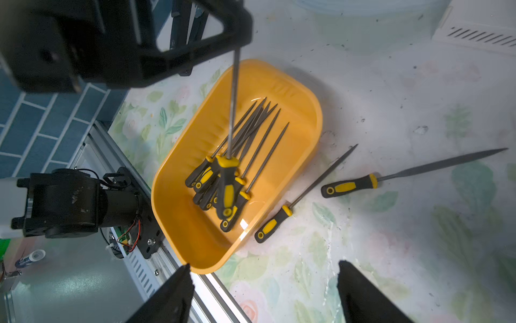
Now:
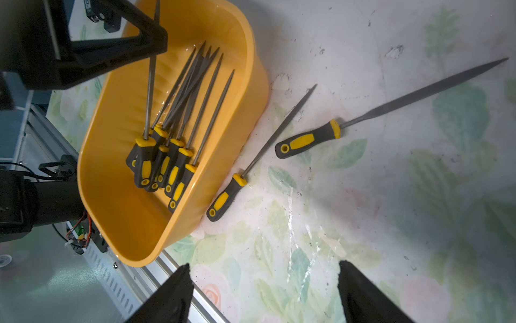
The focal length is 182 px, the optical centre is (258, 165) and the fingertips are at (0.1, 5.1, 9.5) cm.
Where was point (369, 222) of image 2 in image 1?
[399, 260]
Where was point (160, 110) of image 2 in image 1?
[220, 145]
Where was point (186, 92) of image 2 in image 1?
[247, 134]
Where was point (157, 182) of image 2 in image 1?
[212, 203]
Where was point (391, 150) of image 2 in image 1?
[418, 204]
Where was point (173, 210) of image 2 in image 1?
[226, 228]
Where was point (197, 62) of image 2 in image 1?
[258, 112]
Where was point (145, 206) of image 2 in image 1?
[193, 222]
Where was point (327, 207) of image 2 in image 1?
[362, 242]
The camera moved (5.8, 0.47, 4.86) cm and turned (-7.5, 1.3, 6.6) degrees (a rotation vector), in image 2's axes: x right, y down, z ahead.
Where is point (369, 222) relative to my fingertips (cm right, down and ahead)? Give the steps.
In image 1: (399, 260)
Lens distortion: small
With the camera's turn undone = (399, 260) rotated by (7.5, -1.3, -6.6) degrees = (394, 215)
Shift in x = 394 - 369 = 25 px
Pixels from centre = 394 - 258 = 136 px
Depth = (focal length * move right - pixels from centre * move ahead) / shift = (182 * 5.8 - 136 * 4.86) / 25 = (1055.6 - 660.96) / 25 = 394.64 / 25 = 15.8 cm
Right of the camera ~ 9.7 cm
Down from the camera ~ 4.6 cm
From the fingertips = (right, down, depth) - fingertips = (9.7, 4.6, 15.8) - (0.1, 5.1, 9.5) = (9.6, -0.5, 6.3) cm
Between the fingers? no
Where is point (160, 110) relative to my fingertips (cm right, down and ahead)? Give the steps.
In image 1: (220, 145)
Lens distortion: small
With the camera's turn undone = (220, 145) rotated by (7.5, -1.3, -6.6) degrees = (211, 125)
Shift in x = 211 - 160 = 51 px
Pixels from centre = 211 - 258 = -47 px
Depth = (focal length * move right - pixels from centre * move ahead) / shift = (182 * 5.8 - (-47) * 4.86) / 51 = (1055.6 - (-228.42)) / 51 = 1284.02 / 51 = 25.2 cm
Right of the camera ~ -13.6 cm
Down from the camera ~ -7.2 cm
From the fingertips = (right, down, depth) - fingertips = (-13.6, -7.2, 25.2) - (0.1, 5.1, 9.5) = (-13.7, -12.3, 15.7) cm
Between the fingers? no
